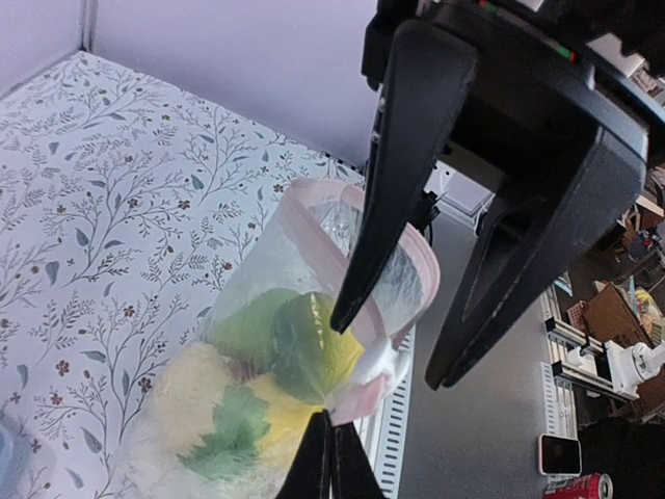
[request] How much distance lies between the point at (320, 432) and the point at (431, 208), point to point? Report lengths in cm.
[reply] ~46.1 centimeters.
[request] How do the point at (94, 52) and the point at (57, 321) compare, which is closer to the camera?
[reply] The point at (57, 321).
[request] which one closer to camera, the point at (431, 208) or the point at (612, 346)?
[reply] The point at (431, 208).
[request] How far does the point at (94, 52) sit from the point at (57, 321)? Report lengths in cm.
[reply] ~69.1 centimeters.
[request] Distance of the point at (259, 21) from the lens? Report lengths in cm.
[reply] ~56.1 centimeters.
[request] Work out how far the point at (320, 432) is from the camera's viewpoint. Report lengths in cm.
[reply] ~7.9 centimeters.
[request] How far is the point at (612, 346) from the point at (513, 93)? Report lengths in cm.
[reply] ~100.3 centimeters.
[request] What's the distance from my viewpoint to the point at (513, 93)? Report lengths in cm.
[reply] ~7.8 centimeters.
